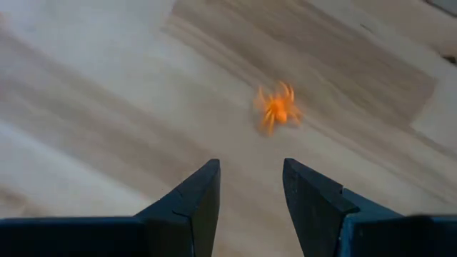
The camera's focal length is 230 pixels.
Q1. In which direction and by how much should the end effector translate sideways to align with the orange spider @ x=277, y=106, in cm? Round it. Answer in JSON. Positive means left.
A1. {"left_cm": -2}

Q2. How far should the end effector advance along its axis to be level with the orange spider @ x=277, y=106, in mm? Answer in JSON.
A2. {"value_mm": 53}

